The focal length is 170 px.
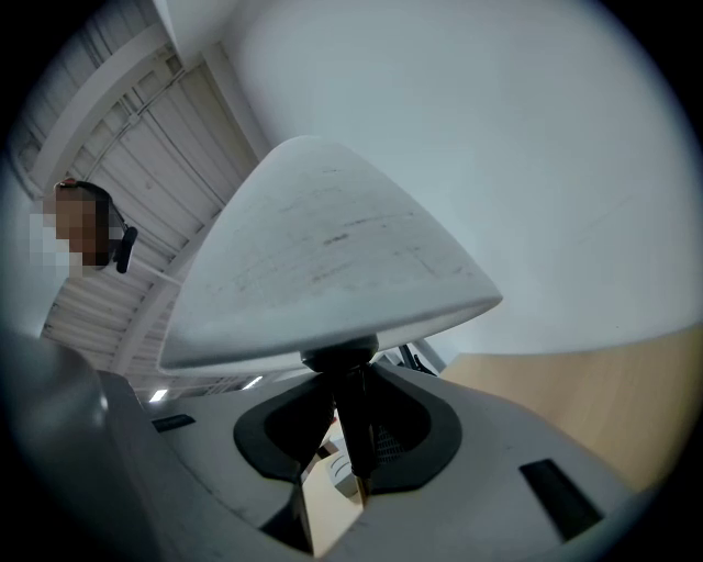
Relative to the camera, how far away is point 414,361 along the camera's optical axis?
132.7cm

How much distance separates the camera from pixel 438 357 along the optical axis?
1.238 metres

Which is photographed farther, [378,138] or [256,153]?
[256,153]

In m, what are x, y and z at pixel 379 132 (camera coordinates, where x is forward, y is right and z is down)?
(0.336, 0.071, -0.390)

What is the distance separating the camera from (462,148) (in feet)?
0.720

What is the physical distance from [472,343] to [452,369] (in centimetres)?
19.4

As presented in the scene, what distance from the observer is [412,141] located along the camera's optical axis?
29.0 cm

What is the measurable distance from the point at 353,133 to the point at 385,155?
13.6 cm

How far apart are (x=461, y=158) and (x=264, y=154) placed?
59.77 inches

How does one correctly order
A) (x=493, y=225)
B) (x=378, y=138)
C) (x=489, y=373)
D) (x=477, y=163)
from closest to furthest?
(x=477, y=163) → (x=493, y=225) → (x=378, y=138) → (x=489, y=373)

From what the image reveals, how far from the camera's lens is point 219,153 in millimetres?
1077

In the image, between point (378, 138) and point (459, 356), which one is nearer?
point (378, 138)

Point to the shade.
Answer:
(328,265)

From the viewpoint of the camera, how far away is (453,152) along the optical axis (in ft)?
0.788

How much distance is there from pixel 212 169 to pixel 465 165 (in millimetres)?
2030

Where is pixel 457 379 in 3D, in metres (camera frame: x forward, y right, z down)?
(0.595, 0.462, 0.418)

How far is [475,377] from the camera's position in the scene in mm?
498

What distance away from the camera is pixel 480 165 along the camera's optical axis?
216 millimetres
